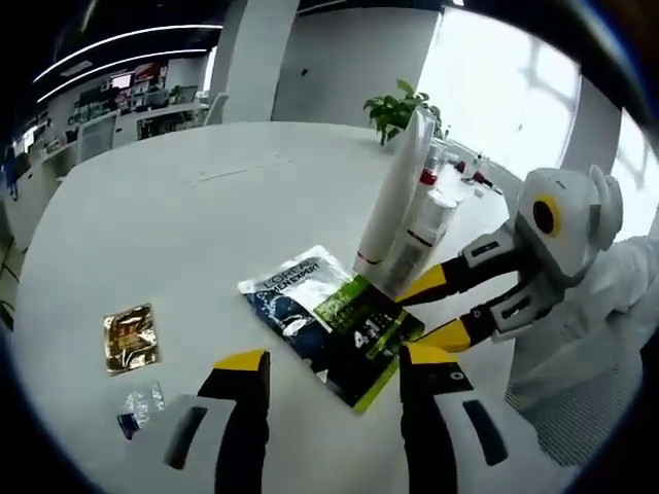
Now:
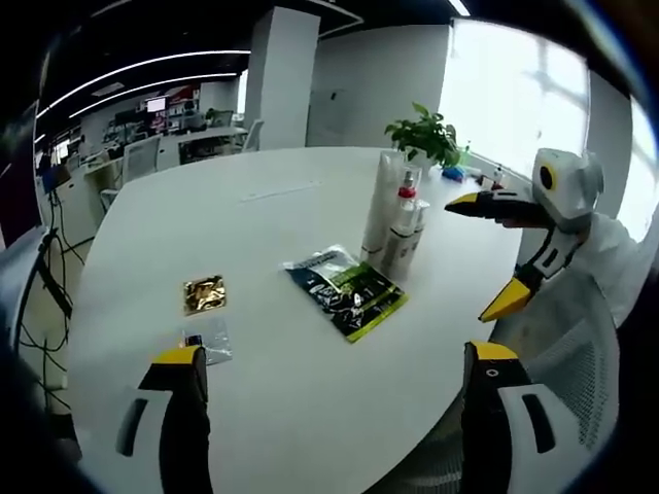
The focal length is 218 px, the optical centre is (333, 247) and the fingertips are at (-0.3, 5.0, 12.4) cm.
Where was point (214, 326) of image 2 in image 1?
[146, 397]
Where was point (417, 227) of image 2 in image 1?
[444, 231]
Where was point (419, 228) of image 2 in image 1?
[444, 232]
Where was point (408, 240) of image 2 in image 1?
[432, 248]
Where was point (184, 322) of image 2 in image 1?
[109, 388]
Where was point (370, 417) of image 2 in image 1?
out of view
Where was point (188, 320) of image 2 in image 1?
[115, 385]
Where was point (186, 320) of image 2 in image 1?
[112, 385]
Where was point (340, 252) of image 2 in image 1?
[323, 260]
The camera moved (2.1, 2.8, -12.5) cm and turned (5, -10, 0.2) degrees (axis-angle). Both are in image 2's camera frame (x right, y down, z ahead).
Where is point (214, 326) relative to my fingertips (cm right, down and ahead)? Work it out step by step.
Same point in image 1: (146, 397)
Lens distortion: too large to triangulate
Depth by eye ≈ 22.9 cm
Right of the camera ≈ -14.8 cm
Down from the camera ≈ 9.9 cm
Offset = (right, down, depth) - fingertips = (-14.8, 9.9, 22.9) - (-0.3, 5.0, 12.4) = (-14.5, 4.9, 10.5) cm
Would the fingertips close on that exact spot? no
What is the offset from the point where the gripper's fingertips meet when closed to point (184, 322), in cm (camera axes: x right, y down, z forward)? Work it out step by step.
Same point in image 1: (109, 388)
Lens distortion: too large to triangulate
Depth by eye ≈ 22.2 cm
Right of the camera ≈ -19.3 cm
Down from the camera ≈ 9.8 cm
Offset = (right, down, depth) - fingertips = (-19.3, 9.8, 22.2) - (-0.3, 5.0, 12.4) = (-19.0, 4.8, 9.8) cm
Would the fingertips close on that exact spot? no
